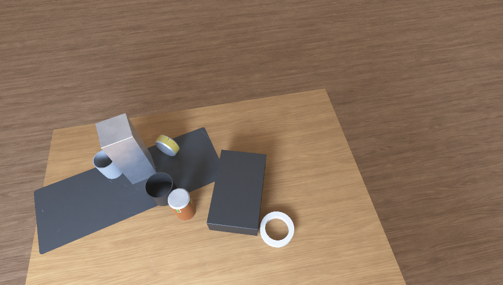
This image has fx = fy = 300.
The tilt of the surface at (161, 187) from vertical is 90 degrees.
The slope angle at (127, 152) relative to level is 90 degrees.
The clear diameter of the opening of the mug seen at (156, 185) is 8 cm.
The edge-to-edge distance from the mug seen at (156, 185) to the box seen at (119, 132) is 3 cm.
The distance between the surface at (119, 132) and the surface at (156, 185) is 26 cm.
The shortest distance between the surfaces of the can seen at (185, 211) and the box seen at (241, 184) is 6 cm.
